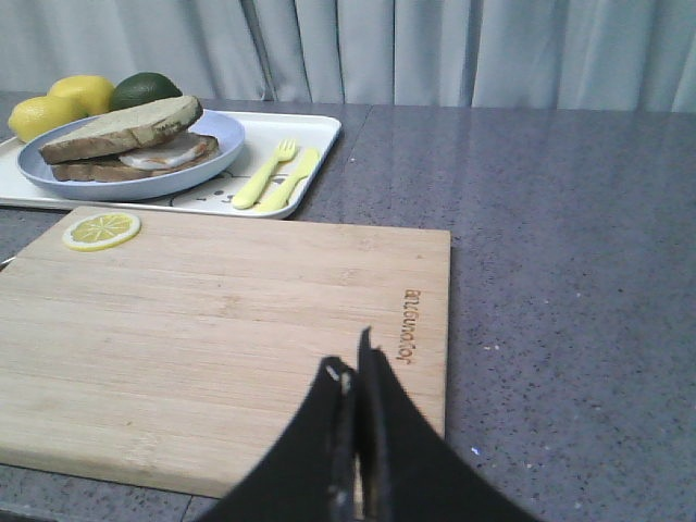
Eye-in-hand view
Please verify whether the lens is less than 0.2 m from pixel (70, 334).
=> No.
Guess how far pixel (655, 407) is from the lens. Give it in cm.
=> 29.5 cm.
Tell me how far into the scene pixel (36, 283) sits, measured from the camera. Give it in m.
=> 0.383 m.
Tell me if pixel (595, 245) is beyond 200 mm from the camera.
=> Yes.
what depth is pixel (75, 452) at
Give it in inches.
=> 10.4 in.
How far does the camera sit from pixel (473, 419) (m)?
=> 0.290 m.
